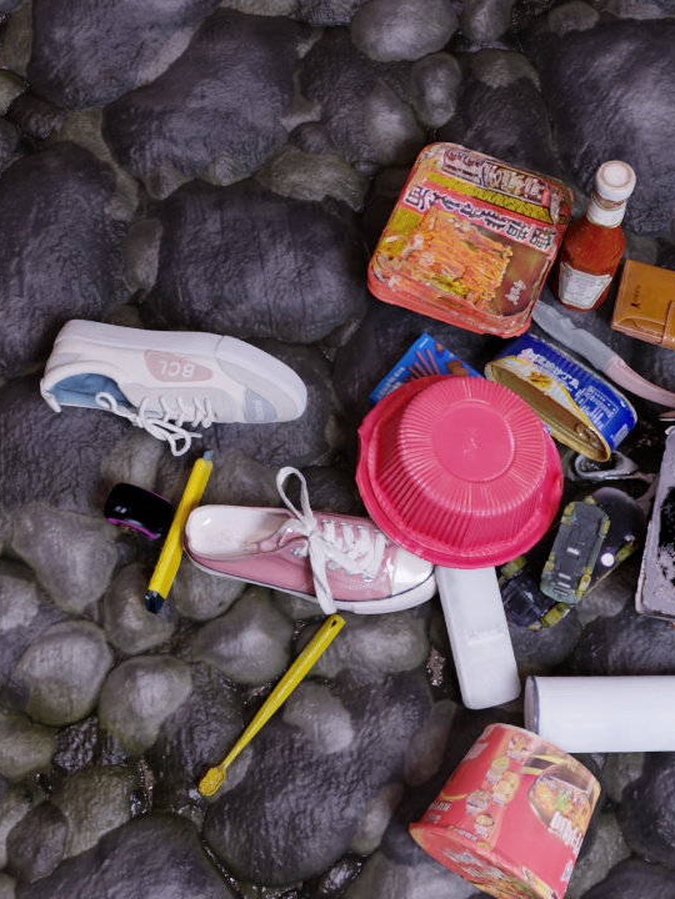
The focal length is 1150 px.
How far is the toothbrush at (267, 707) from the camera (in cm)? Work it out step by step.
Opposite edges: (341, 615), (202, 794)
Physical span across the view: about 19.9 cm
Span in the image = sqrt((341 - 202)^2 + (794 - 615)^2) = 227 px
Distance from the camera = focal length * physical span / span in the image = 1150 * 19.9 / 227 = 100.8 cm
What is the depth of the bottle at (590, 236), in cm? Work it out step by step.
Opposite edges: (631, 167), (566, 307)
Physical span across the view: about 14.4 cm
Span in the image = sqrt((631 - 566)^2 + (307 - 167)^2) = 154 px
Distance from the camera = focal length * physical span / span in the image = 1150 * 14.4 / 154 = 107.5 cm
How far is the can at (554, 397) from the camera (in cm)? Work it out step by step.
Opposite edges: (501, 349), (623, 440)
Physical span across the view: about 14.4 cm
Span in the image = sqrt((623 - 501)^2 + (440 - 349)^2) = 152 px
Distance from the camera = focal length * physical span / span in the image = 1150 * 14.4 / 152 = 108.9 cm
